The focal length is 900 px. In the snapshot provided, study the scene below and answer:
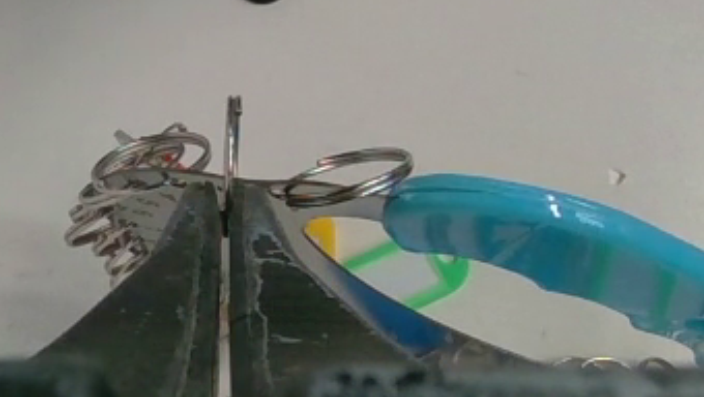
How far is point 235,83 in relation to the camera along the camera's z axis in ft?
1.03

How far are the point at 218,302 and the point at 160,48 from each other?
24.2 centimetres

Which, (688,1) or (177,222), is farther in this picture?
(688,1)

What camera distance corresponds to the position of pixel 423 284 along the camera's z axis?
0.29 meters

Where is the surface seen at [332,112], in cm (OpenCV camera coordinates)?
(-0.7, -3.0, 30.8)

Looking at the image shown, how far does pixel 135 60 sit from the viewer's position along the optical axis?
0.32 m

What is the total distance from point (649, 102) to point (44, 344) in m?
0.21

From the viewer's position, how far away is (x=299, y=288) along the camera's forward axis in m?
0.10

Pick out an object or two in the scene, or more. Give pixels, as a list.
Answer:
- keyring (232, 141)

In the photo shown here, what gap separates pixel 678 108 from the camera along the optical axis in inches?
11.83

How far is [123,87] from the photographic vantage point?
1.041 ft

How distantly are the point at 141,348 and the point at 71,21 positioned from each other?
0.28m

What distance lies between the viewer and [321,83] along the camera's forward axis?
31.2cm

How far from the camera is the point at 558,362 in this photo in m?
0.28

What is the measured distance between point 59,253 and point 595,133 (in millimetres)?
182

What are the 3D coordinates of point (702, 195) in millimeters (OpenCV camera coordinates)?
(106, -2, 290)
